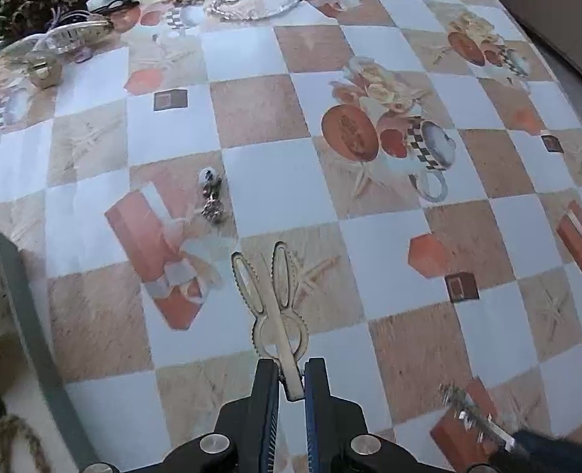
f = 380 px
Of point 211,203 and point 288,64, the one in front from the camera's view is point 211,203.
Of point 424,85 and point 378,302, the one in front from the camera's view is point 378,302.
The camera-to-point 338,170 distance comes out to 259 mm.
